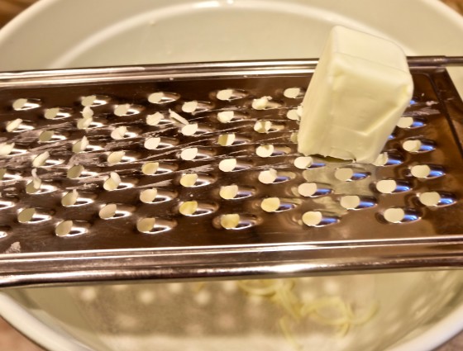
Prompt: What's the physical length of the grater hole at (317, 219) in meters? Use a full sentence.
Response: Taking its longest dimension, the grater hole at (317, 219) measures about 0.016 meters.

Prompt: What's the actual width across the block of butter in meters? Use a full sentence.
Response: Measured across, the block of butter comes to 0.040 meters.

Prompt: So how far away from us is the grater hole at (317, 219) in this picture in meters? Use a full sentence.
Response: From the viewpoint of this photo, the grater hole at (317, 219) is 0.315 meters away.

